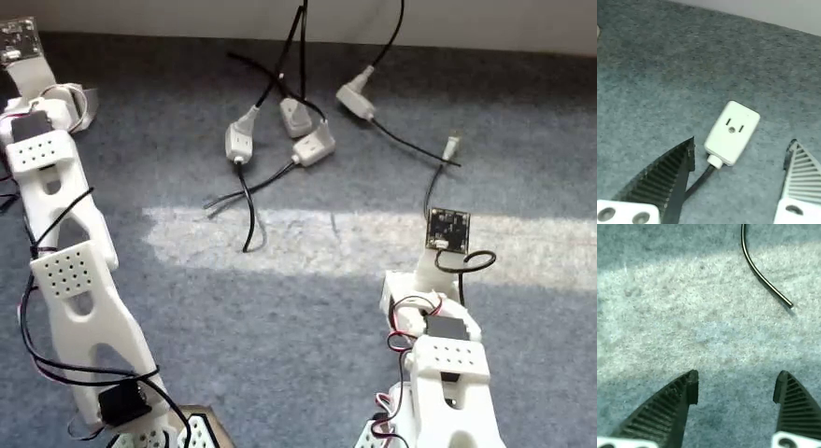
**Question:** Is the white outlet socket at pixel <732, 133> more distant from the camera than 9cm? True or false?
**Answer:** True.

**Question:** Along the viewing direction, how far away is the spot at pixel <754, 150>?
**Answer:** 18.6cm.

**Question:** what's the real distance the white outlet socket at pixel <732, 133> to the spot at pixel <649, 140>
**Answer:** 7.9cm.

**Question:** Can you tell how far the spot at pixel <800, 78> is from the camera?
**Answer:** 21.3cm.

**Question:** Depth reading at the spot at pixel <763, 136>?
**Answer:** 19.1cm.

**Question:** Can you tell how far the spot at pixel <803, 85> is from the camera?
**Answer:** 20.9cm.

**Question:** What's the z-distance of the spot at pixel <739, 101> from the camera?
**Answer:** 20.7cm.

